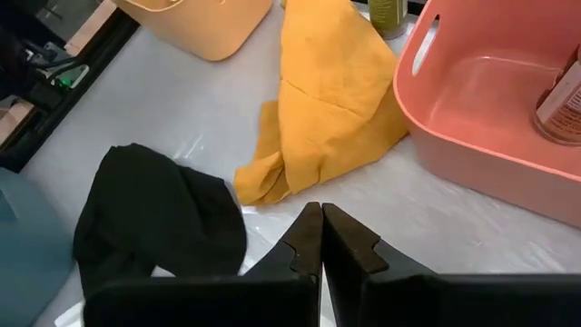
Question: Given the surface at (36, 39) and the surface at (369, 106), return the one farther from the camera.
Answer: The surface at (36, 39)

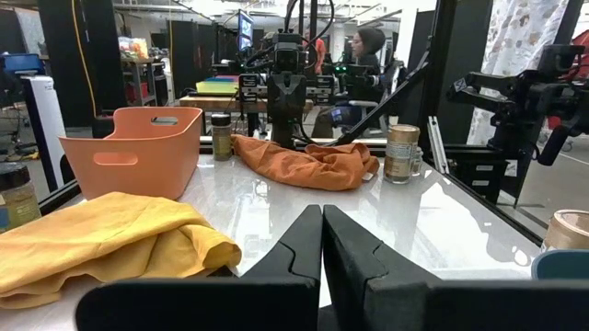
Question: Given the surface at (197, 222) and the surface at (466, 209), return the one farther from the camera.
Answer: The surface at (466, 209)

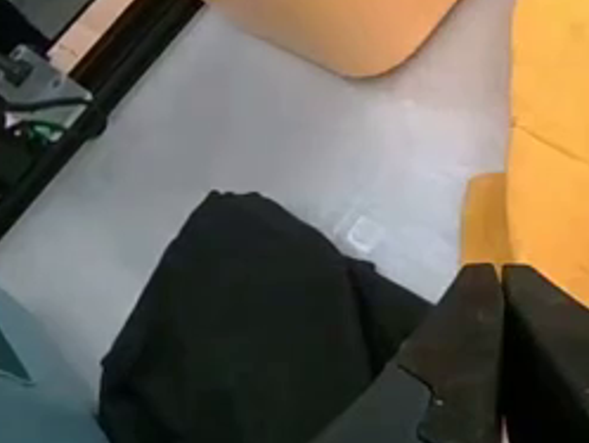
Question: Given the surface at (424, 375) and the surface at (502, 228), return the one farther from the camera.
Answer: The surface at (502, 228)

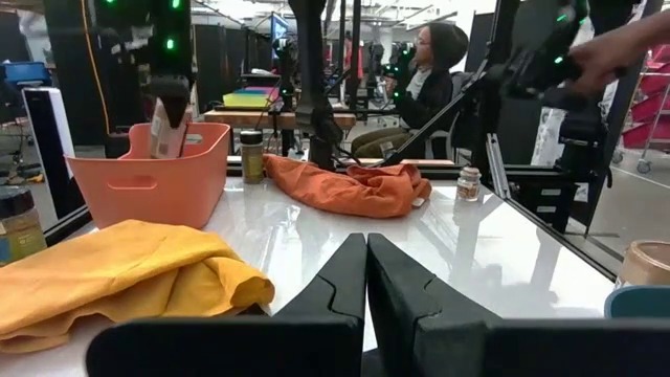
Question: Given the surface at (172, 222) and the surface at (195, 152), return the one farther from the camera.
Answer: The surface at (195, 152)

